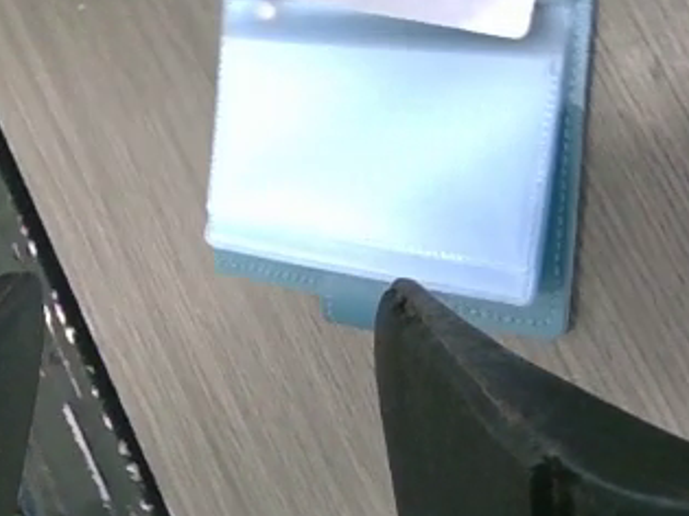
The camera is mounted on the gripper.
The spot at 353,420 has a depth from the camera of twenty-eight centimetres.
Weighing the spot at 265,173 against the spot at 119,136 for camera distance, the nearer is the spot at 265,173.
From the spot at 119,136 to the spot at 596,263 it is fifteen centimetres.
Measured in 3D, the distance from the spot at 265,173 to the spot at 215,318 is six centimetres.
